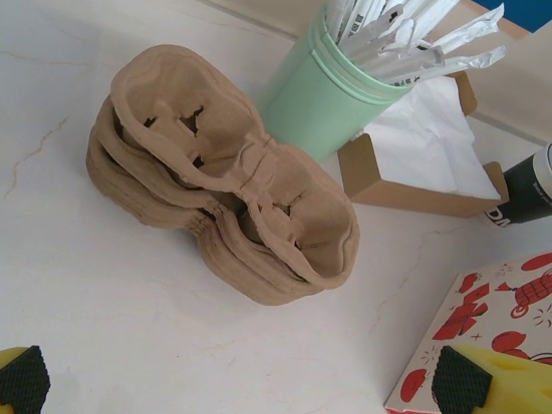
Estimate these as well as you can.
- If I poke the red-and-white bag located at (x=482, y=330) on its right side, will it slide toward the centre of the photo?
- yes
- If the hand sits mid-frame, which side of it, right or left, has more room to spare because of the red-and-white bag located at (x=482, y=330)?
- left
